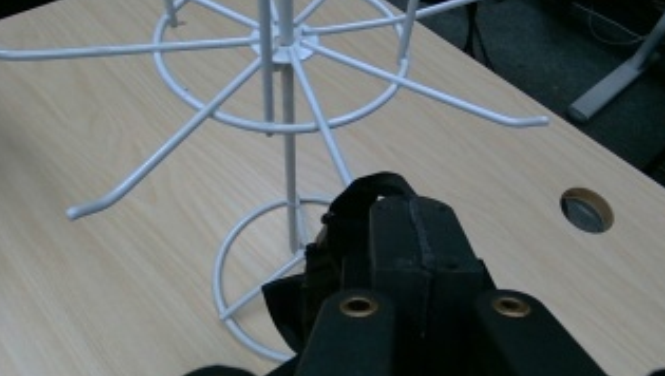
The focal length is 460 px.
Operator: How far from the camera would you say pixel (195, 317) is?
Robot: 32.7 cm
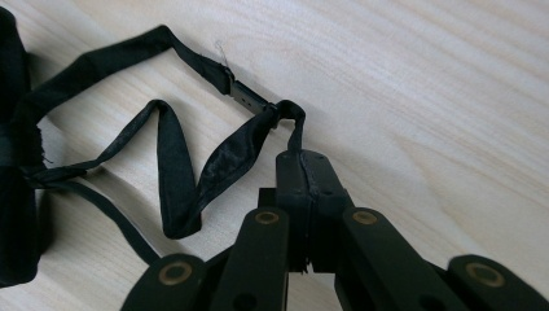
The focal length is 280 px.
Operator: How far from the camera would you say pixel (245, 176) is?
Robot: 12.5 cm
